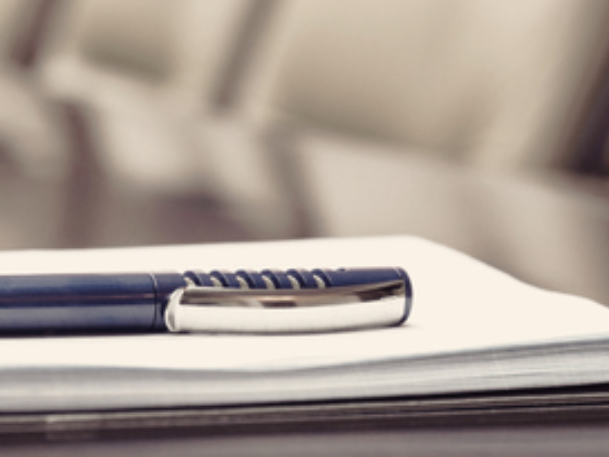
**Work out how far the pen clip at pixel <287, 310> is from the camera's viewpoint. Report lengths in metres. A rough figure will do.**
0.45m

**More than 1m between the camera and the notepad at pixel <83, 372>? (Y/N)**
N

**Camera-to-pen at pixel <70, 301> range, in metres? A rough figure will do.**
0.44m

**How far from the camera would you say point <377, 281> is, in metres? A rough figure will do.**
0.46m

